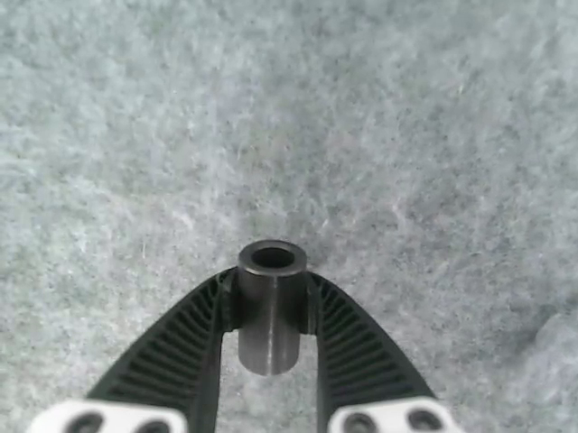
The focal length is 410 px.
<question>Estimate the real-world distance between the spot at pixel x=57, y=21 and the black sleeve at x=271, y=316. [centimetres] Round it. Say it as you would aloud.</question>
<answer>eleven centimetres</answer>
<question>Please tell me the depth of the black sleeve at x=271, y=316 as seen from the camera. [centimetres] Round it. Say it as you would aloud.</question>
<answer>eleven centimetres</answer>
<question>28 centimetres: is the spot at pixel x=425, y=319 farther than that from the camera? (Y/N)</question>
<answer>N</answer>
